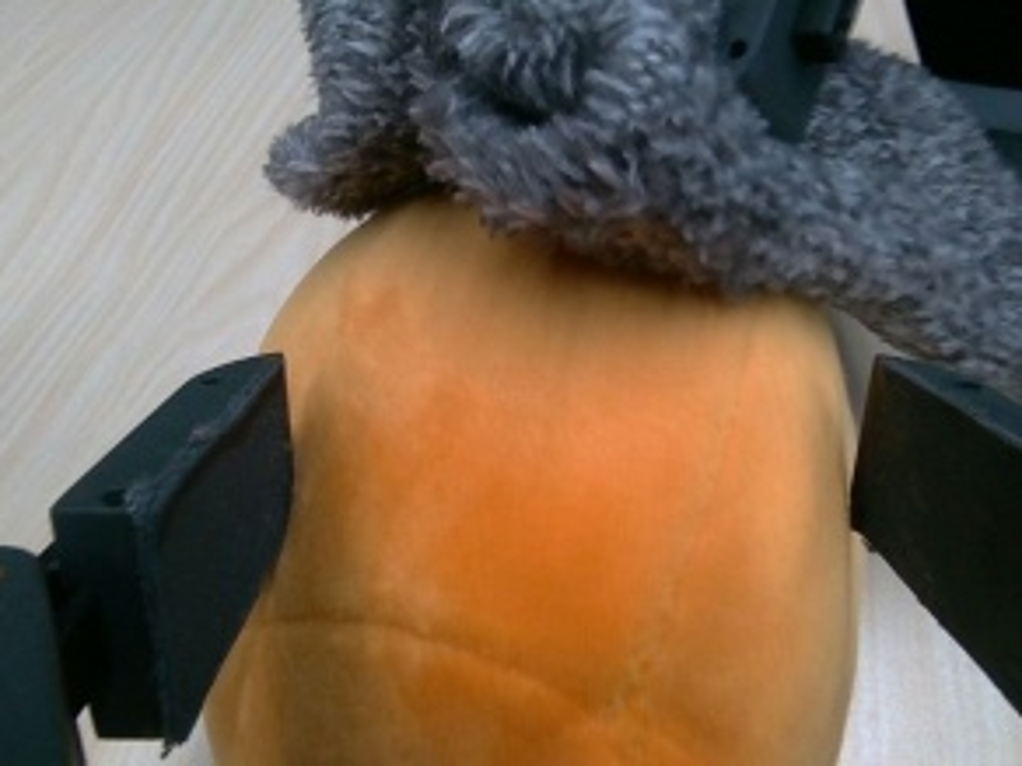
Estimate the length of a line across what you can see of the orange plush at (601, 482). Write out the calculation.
Real span ≈ 6.7 cm
Edge pixels: (299, 482), (845, 482)
Span in the image = 845 - 299 = 546 px
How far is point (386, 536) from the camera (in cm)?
8.5
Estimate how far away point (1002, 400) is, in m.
0.083
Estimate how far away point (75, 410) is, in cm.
23.5
